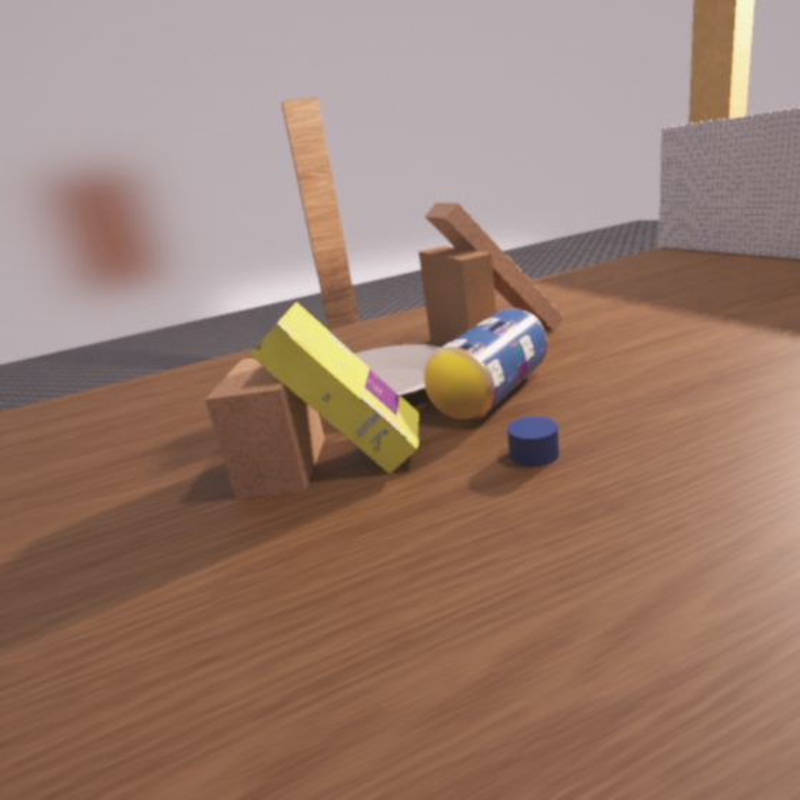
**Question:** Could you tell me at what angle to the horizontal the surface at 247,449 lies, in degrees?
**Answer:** approximately 90 degrees

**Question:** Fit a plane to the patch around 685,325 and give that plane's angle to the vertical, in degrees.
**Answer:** approximately 90 degrees

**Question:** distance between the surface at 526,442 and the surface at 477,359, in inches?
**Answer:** approximately 3.4 inches

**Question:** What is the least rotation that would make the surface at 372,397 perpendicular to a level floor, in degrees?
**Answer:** approximately 38 degrees

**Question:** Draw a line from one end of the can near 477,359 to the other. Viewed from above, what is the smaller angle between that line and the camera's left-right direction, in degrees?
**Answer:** approximately 55 degrees

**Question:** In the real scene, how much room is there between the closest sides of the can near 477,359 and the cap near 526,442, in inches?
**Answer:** approximately 1.6 inches

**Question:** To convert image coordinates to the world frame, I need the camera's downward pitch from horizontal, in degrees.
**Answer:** approximately 22 degrees

